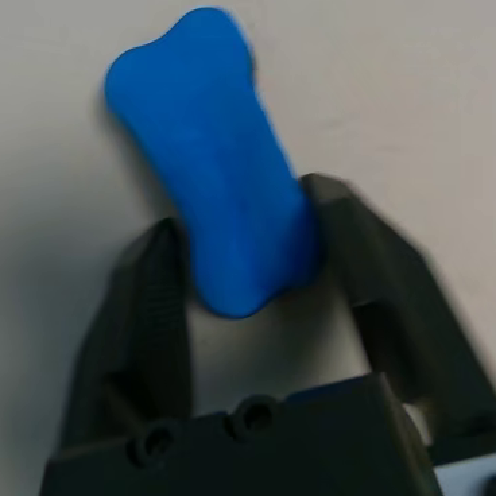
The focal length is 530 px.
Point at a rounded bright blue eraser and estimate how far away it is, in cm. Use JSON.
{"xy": [252, 197], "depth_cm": 12.6}
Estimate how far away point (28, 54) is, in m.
0.162
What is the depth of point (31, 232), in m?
0.155
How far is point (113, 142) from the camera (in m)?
0.156
